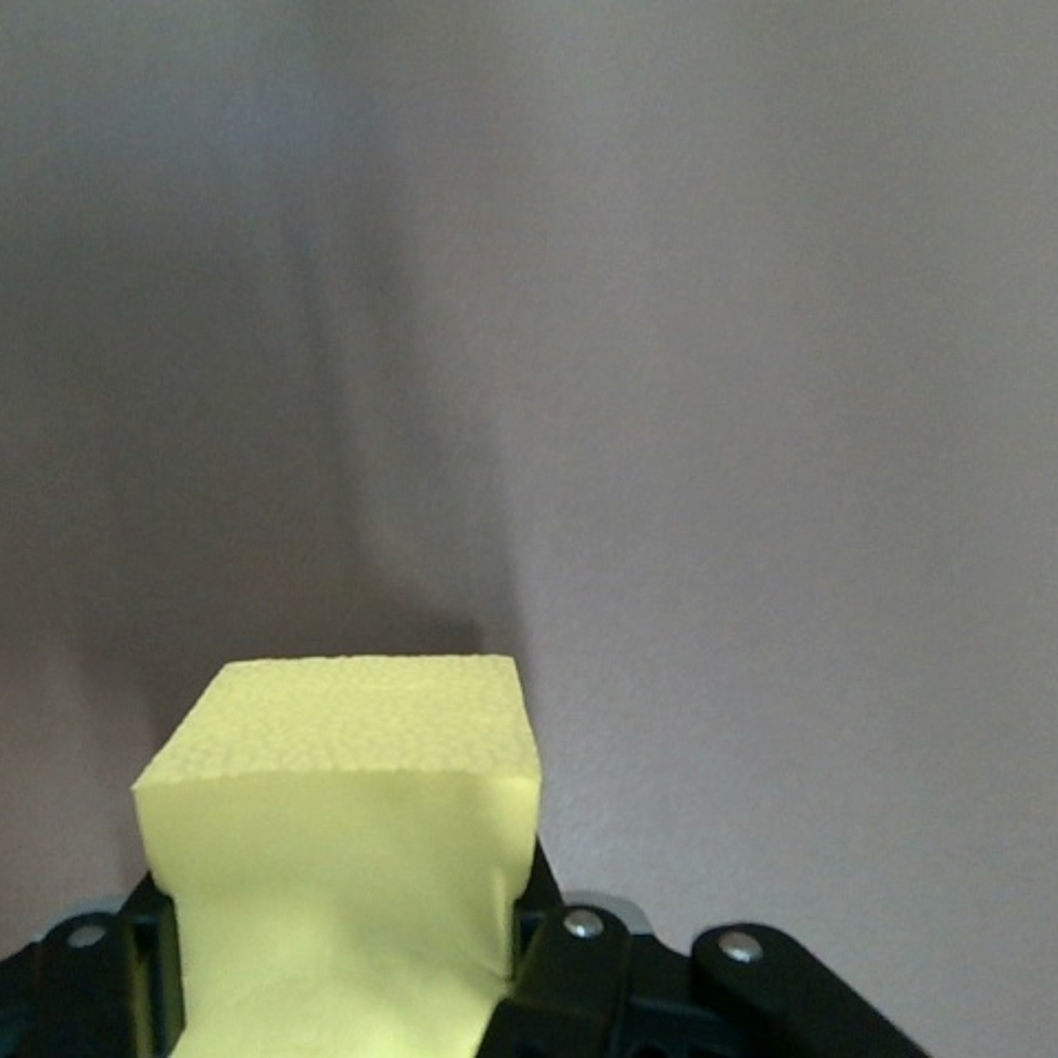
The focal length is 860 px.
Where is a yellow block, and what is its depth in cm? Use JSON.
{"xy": [338, 805], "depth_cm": 12.2}
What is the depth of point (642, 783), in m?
0.19
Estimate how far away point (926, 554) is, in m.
0.19
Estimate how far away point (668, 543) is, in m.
0.19
